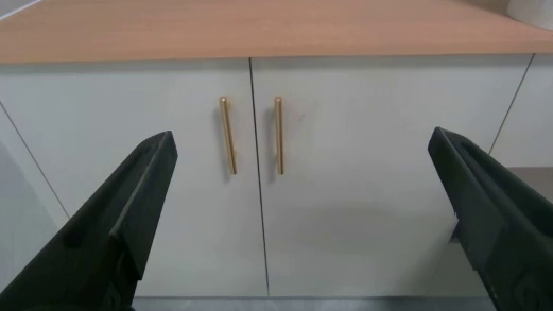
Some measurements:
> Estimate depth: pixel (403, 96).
About 531 millimetres
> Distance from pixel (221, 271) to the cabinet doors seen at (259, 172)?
About 339 millimetres
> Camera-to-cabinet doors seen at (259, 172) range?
About 636 millimetres
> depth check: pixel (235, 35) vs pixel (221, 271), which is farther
Pixel (221, 271)
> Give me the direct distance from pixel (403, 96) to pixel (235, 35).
About 269 millimetres
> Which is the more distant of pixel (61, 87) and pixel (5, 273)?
Pixel (5, 273)
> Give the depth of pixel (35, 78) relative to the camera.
About 524 millimetres
